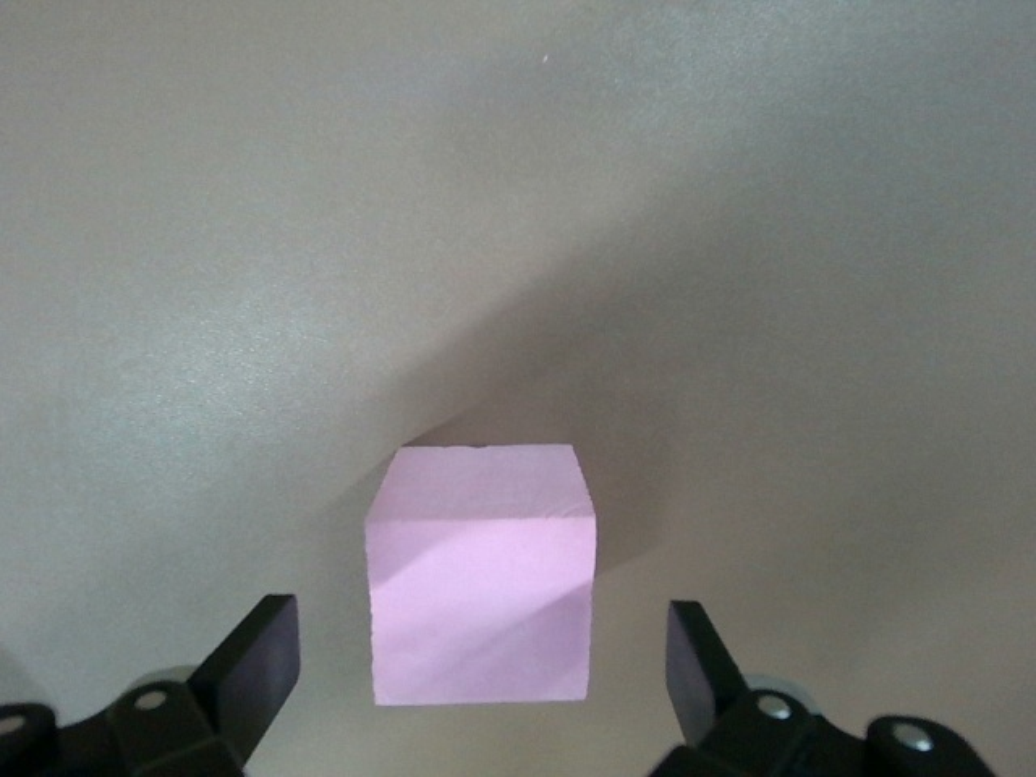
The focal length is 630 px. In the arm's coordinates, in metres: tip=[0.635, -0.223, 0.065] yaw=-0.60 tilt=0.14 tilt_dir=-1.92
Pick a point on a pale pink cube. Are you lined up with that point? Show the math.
Pale pink cube: at (479, 570)
Where the gripper would land: (484, 608)
Error right in the picture ≈ -0.002 m
Error up in the picture ≈ 0.011 m
Picture right, in the arm's axes = (cos(yaw), sin(yaw)) = (cos(-0.60), sin(-0.60)) = (0.825, -0.565)
Picture up, in the arm's axes = (-sin(yaw), cos(yaw)) = (0.565, 0.825)
Move = error right × picture right + error up × picture up = -0.002 × (0.825, -0.565) + 0.011 × (0.565, 0.825) = (0.005, 0.010) m
New position = tip + move = (0.635, -0.223) + (0.005, 0.010) = (0.640, -0.213) m
Length of the move = √(0.005² + 0.010²) = 0.011 m
Lined up (within 0.02 m)? 0.011 < 0.02, so yes
